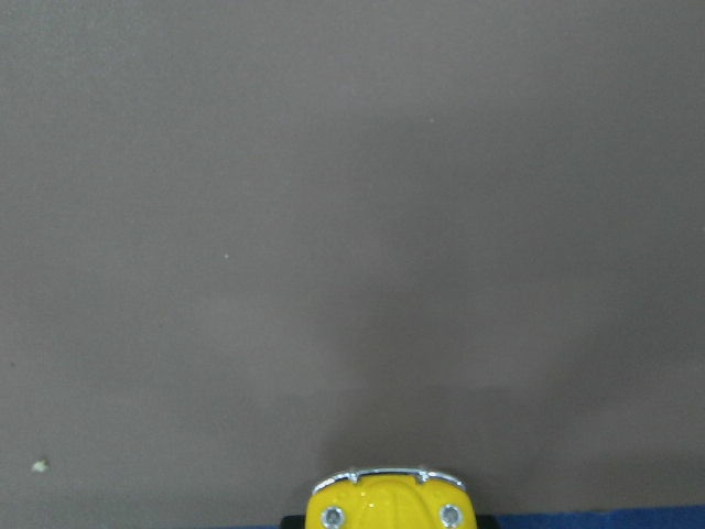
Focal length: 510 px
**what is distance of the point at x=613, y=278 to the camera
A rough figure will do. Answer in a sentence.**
I'd say 6 inches.

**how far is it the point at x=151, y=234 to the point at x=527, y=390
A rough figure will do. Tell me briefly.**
Straight line: 5 inches.

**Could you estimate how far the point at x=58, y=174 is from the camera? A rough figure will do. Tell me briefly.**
6 inches or so.

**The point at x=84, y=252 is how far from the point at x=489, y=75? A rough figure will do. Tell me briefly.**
About 5 inches apart.

